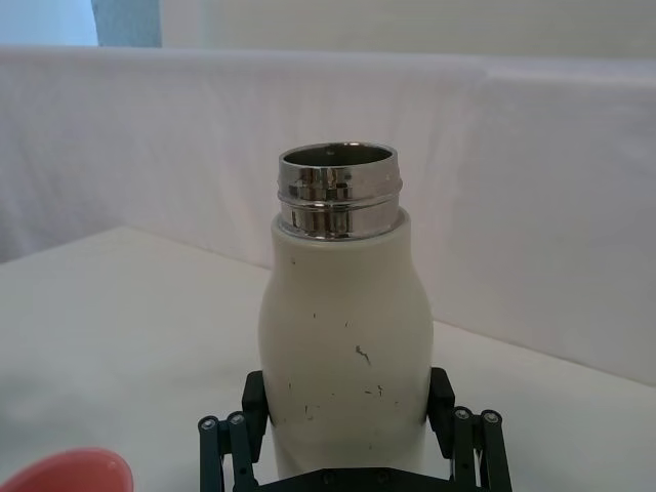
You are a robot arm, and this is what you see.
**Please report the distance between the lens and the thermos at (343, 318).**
About 5.0 in from the camera.

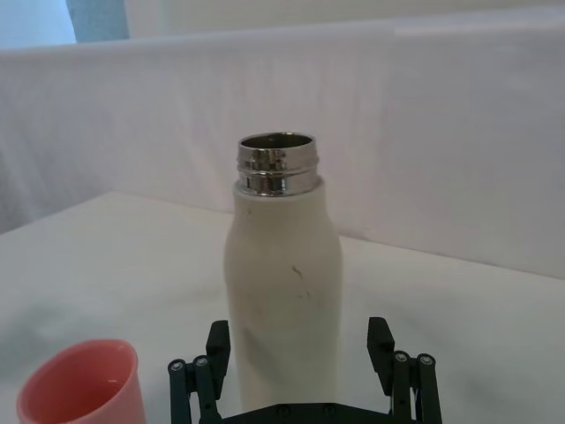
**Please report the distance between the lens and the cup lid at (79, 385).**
About 9.8 in from the camera.

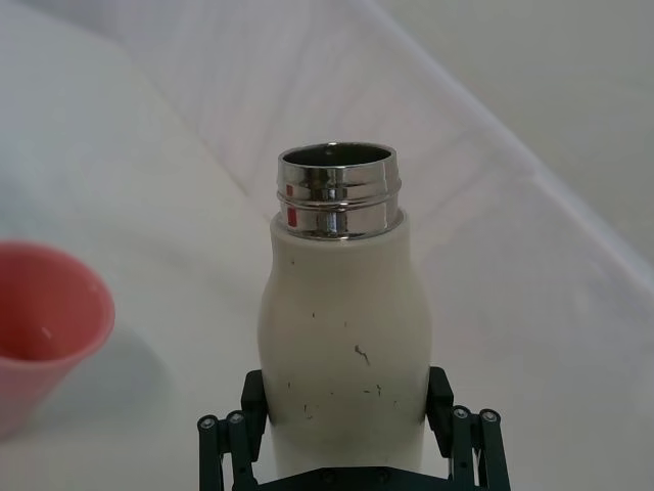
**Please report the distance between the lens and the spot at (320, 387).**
About 5.3 in from the camera.

